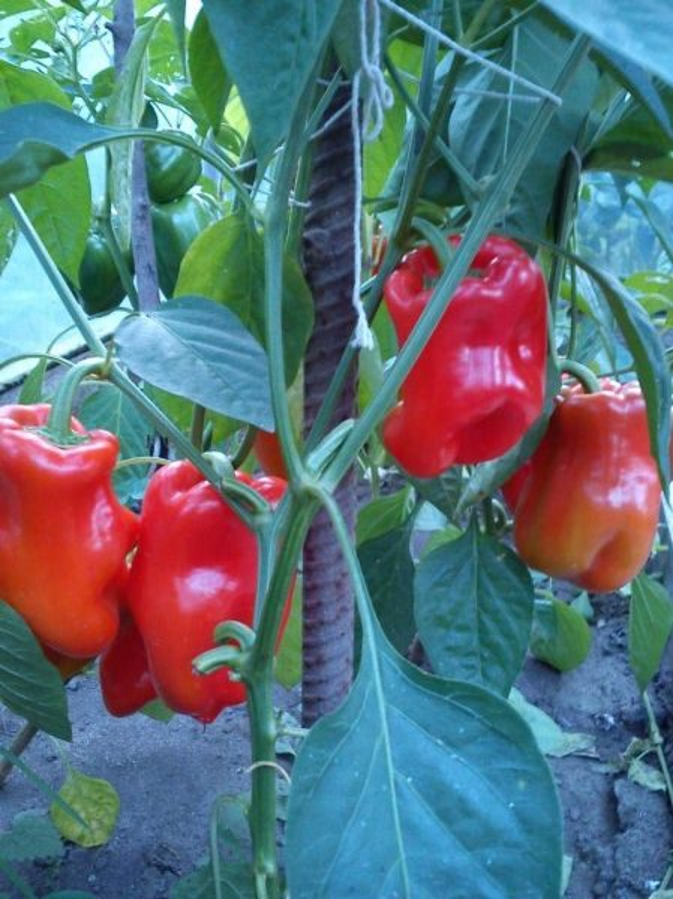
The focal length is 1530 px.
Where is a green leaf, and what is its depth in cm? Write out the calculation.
Pixel: (420, 794)
Edge pixels: (294, 767), (558, 818)
Size in the image = √((558 - 294)² + (818 - 767)²) = 269 px
Actual size ≈ 8.7 cm
Depth = focal length × actual size / size in the image = 1530 × 8.7 / 269 = 49.5 cm
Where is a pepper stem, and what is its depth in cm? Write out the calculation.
Pixel: (68, 399)
Edge pixels: (53, 439), (96, 357)
Size in the image = √((96 - 53)² + (439 - 357)²) = 93 px
Actual size ≈ 3.6 cm
Depth = focal length × actual size / size in the image = 1530 × 3.6 / 93 = 59.2 cm
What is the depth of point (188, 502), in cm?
61.1
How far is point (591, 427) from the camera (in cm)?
67.8
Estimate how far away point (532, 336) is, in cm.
61.2
